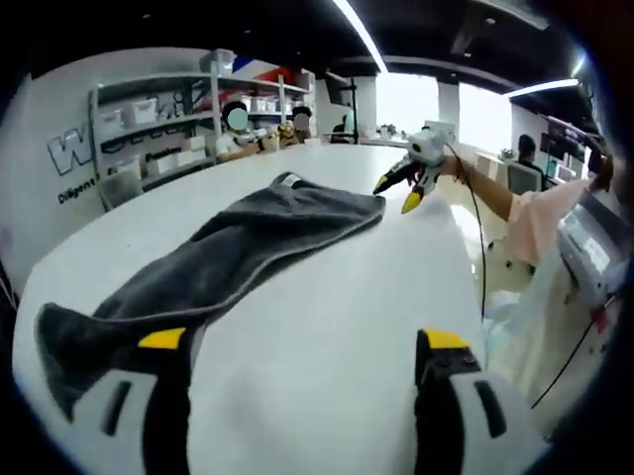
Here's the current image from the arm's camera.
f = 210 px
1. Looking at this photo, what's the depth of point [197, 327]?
~17.3 centimeters.
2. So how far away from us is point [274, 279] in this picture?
~24.5 centimeters.
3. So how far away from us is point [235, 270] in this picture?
~24.0 centimeters.
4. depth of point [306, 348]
~16.3 centimeters.
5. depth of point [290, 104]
~369.6 centimeters.
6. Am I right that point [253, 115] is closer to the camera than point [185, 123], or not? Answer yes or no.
No.
